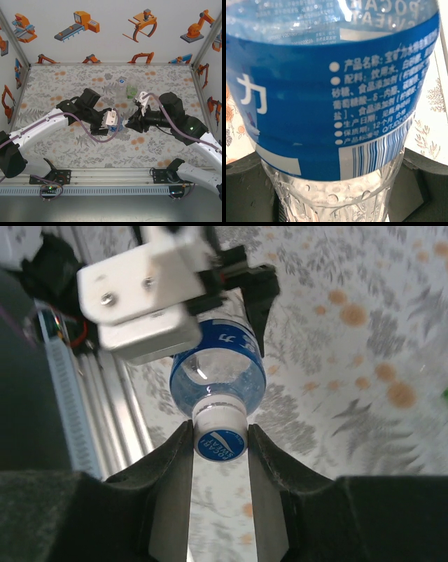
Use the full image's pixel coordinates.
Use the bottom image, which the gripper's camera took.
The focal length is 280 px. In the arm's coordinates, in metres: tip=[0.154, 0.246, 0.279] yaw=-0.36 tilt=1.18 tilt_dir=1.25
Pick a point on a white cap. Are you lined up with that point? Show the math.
White cap: pixel (220, 445)
Spot straight below the gripper: (241, 461)
Error right in the picture: about 0.000 m
Error up in the picture: about -0.009 m, ignoring height (the point only appears above the landing spot because of the viewpoint)
Picture right, in the arm's axes = (cos(yaw), sin(yaw)) = (cos(-0.36), sin(-0.36)) = (0.936, -0.352)
Picture up, in the arm's axes = (-sin(yaw), cos(yaw)) = (0.352, 0.936)
Move = error right * picture right + error up * picture up = 0.000 * (0.936, -0.352) + (-0.009) * (0.352, 0.936) = (-0.003, -0.008) m
Goal = tip + move = (0.154, 0.246) + (-0.003, -0.008) = (0.151, 0.238) m
Distance to move = sqrt((-0.003)^2 + (-0.008)^2) = 0.009 m
Lined up (within 0.02 m)? 0.009 < 0.02, so yes
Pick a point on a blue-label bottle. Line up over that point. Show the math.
Blue-label bottle: pixel (220, 376)
Spot straight below the gripper: (241, 461)
Error right in the picture: about -0.002 m
Error up in the picture: about 0.034 m
Picture right, in the arm's axes = (cos(yaw), sin(yaw)) = (cos(-0.36), sin(-0.36)) = (0.936, -0.352)
Picture up, in the arm's axes = (-sin(yaw), cos(yaw)) = (0.352, 0.936)
Move = error right * picture right + error up * picture up = -0.002 * (0.936, -0.352) + 0.034 * (0.352, 0.936) = (0.010, 0.033) m
Goal = tip + move = (0.154, 0.246) + (0.010, 0.033) = (0.164, 0.279) m
Distance to move = sqrt(0.010^2 + 0.033^2) = 0.034 m
Already lined up (within 0.02 m)? 0.034 >= 0.02, so no
